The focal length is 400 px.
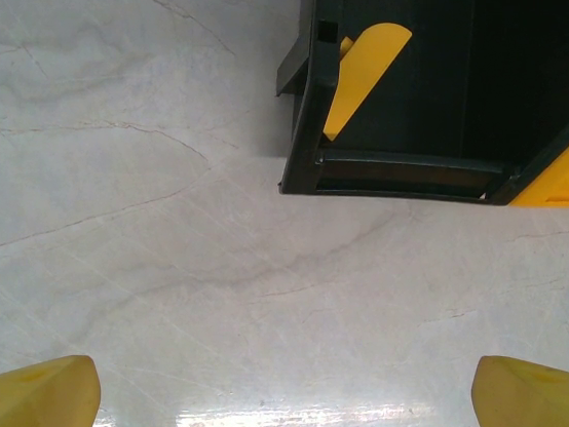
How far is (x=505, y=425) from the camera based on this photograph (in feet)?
0.26

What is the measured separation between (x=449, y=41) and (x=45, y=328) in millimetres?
264

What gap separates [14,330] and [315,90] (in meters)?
0.18

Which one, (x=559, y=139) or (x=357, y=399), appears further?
(x=357, y=399)

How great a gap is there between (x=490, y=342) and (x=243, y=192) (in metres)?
0.18

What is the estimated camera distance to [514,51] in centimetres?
19.8

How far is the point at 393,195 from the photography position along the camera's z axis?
0.20 meters

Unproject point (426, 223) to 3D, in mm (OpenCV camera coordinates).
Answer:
(83, 6, 236)

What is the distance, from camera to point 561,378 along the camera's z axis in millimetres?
76

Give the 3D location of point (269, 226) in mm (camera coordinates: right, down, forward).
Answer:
(-8, 7, 218)

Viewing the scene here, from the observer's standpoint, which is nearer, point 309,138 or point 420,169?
point 309,138

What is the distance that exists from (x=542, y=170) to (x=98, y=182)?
0.699 ft

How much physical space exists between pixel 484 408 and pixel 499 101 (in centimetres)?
16.8

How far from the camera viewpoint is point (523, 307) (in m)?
0.25

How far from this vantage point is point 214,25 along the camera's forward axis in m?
0.20

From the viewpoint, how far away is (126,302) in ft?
0.68

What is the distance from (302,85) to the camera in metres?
0.18

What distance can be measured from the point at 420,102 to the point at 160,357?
0.653 ft

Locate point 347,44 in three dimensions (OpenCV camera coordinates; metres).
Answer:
(0.029, -0.077, 0.185)

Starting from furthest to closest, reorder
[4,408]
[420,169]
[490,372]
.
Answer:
[420,169]
[490,372]
[4,408]

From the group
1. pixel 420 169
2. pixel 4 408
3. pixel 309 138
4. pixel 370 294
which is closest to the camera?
pixel 4 408

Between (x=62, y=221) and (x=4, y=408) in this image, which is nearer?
(x=4, y=408)

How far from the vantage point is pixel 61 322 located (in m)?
0.20
